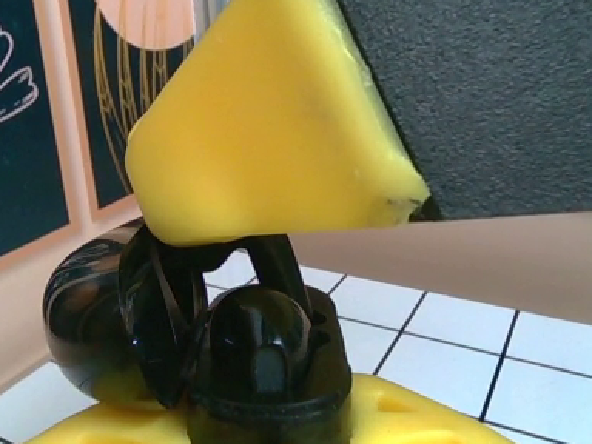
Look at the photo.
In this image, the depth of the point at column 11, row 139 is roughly 0.57 metres.
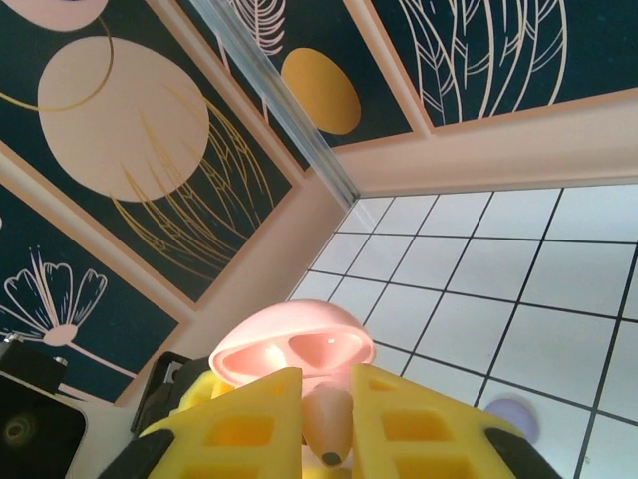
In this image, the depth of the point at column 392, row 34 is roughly 0.56 metres.
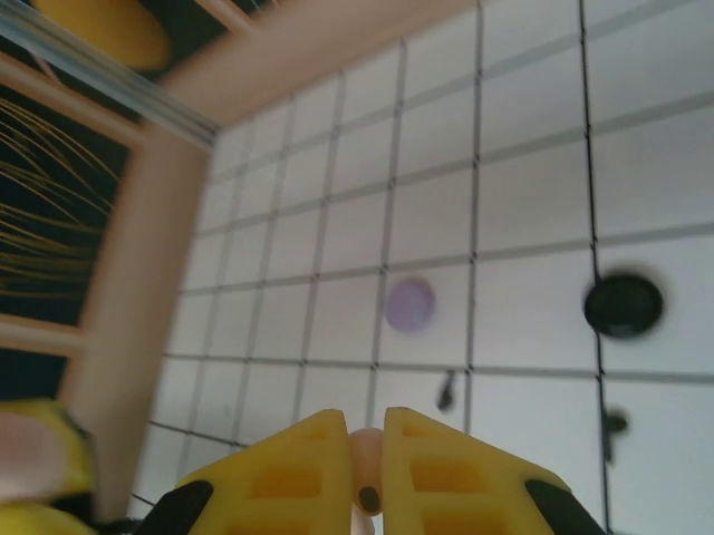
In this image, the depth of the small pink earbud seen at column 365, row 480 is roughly 0.08 metres.
